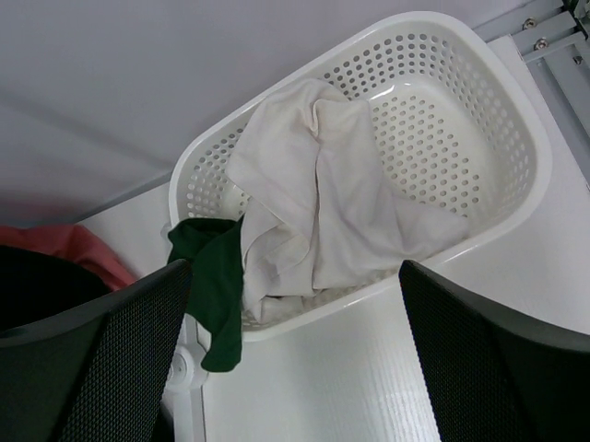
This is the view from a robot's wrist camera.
Input: Please report the distance between the fingertips and the basket at (521, 121).
Output: About 0.258 m.
